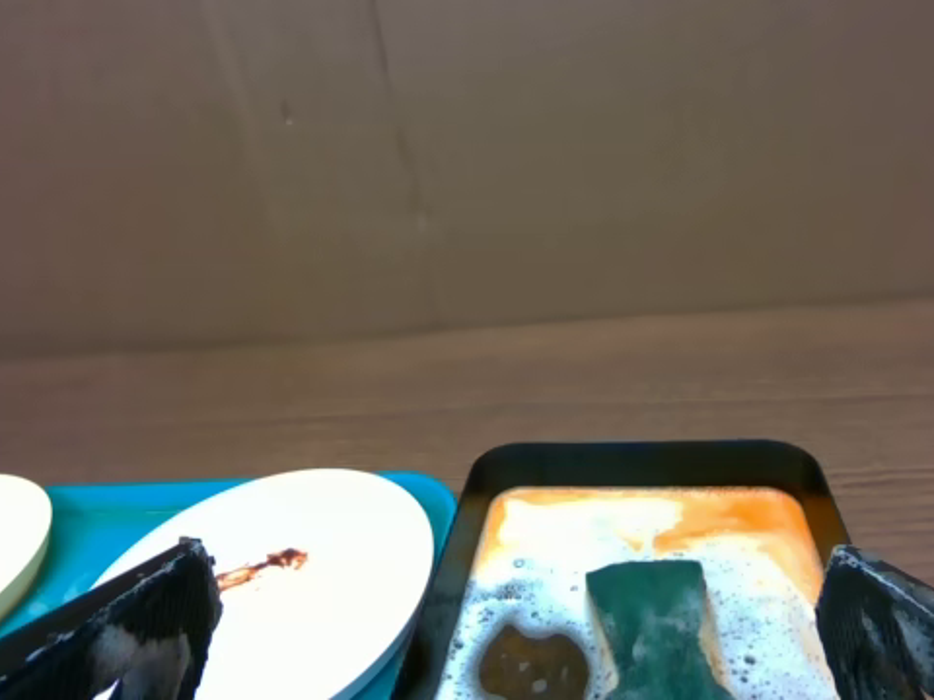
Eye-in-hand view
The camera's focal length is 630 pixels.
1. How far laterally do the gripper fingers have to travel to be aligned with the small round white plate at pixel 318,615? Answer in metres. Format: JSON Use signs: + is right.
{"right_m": -0.103}
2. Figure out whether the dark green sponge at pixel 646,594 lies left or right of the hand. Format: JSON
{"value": "right"}
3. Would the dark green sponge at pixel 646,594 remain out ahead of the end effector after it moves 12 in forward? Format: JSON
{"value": false}
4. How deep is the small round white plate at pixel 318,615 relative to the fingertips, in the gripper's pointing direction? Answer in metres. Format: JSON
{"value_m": 0.166}
